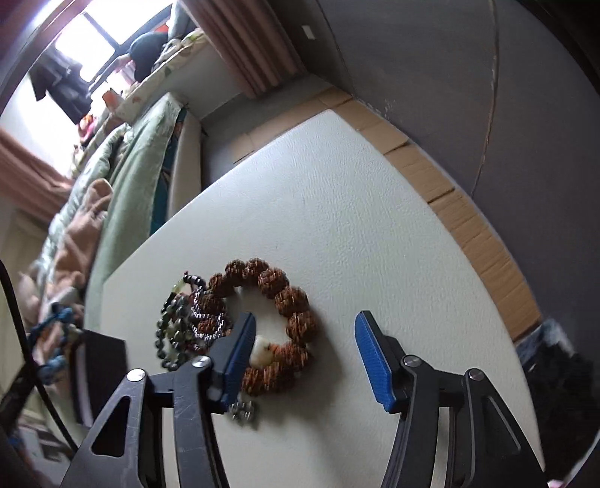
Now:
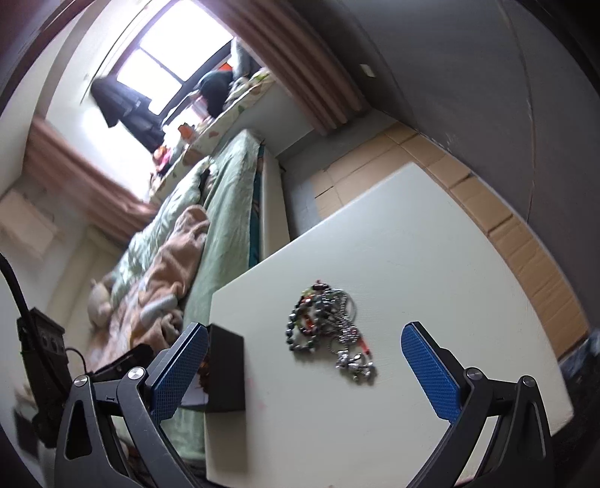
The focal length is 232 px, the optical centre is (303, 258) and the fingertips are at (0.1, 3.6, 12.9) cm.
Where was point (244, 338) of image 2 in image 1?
[126, 342]
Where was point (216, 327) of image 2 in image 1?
[92, 334]
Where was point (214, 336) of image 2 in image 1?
[89, 346]
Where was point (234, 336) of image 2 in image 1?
[113, 341]
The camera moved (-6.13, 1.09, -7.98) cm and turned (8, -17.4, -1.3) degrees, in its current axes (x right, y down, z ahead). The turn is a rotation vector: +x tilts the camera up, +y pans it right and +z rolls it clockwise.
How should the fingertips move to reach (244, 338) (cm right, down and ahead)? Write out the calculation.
Same point in image 1: (126, 342)
Lens distortion: too large to triangulate
Depth ~ 32.7 cm
Right of the camera ~ -8.9 cm
Down from the camera ~ 12.1 cm
From the fingertips = (right, down, depth) - fingertips = (-8.9, 12.1, 32.7) - (0.1, 3.6, 12.9) = (-9.0, 8.5, 19.8) cm
Would the fingertips close on that exact spot? no
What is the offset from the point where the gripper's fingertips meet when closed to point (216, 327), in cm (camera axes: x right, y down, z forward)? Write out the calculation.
Same point in image 1: (92, 334)
Lens distortion: too large to triangulate
Depth ~ 29.2 cm
Right of the camera ~ -12.0 cm
Down from the camera ~ 9.5 cm
From the fingertips = (right, down, depth) - fingertips = (-12.0, 9.5, 29.2) - (0.1, 3.6, 12.9) = (-12.1, 5.9, 16.3) cm
Would the fingertips close on that exact spot? no
